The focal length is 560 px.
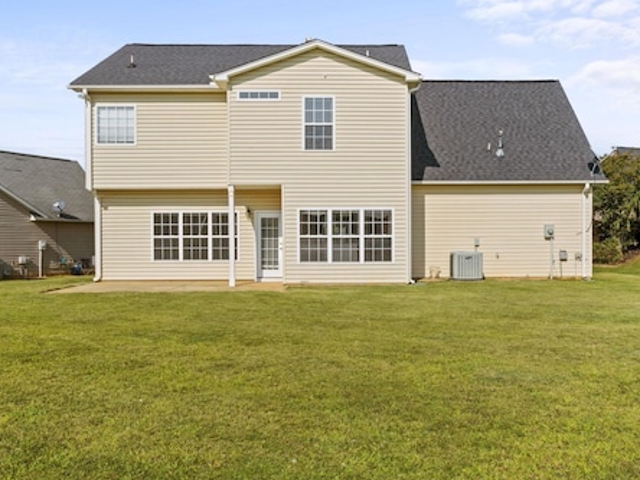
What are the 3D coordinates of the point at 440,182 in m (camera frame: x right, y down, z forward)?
(3.90, -1.87, 17.70)

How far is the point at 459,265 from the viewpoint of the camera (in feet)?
56.7

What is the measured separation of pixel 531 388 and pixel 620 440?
1.39 metres

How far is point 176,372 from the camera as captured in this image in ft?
20.7

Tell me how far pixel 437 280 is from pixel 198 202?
804 cm

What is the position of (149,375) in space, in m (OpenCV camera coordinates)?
(-1.82, 1.46, 6.17)

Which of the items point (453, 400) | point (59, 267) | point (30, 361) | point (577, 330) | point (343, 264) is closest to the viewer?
point (453, 400)

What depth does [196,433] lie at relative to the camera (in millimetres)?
4414

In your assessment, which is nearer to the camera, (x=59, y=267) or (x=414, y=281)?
(x=414, y=281)

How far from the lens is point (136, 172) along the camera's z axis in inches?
693

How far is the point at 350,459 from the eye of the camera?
382 centimetres

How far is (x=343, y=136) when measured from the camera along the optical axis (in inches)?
652

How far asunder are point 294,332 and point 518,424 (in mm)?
4782

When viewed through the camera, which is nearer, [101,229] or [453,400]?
[453,400]

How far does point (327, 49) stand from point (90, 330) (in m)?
10.8

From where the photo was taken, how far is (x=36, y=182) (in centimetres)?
2765

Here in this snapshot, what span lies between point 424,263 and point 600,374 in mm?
12188

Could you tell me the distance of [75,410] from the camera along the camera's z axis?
506 centimetres

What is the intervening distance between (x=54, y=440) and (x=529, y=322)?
24.8 ft

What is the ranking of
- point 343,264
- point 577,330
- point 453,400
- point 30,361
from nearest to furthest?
point 453,400 → point 30,361 → point 577,330 → point 343,264

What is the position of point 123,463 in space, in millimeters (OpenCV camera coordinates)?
(-1319, 1510, 3897)

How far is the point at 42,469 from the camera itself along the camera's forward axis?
384cm

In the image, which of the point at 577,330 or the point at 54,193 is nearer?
the point at 577,330
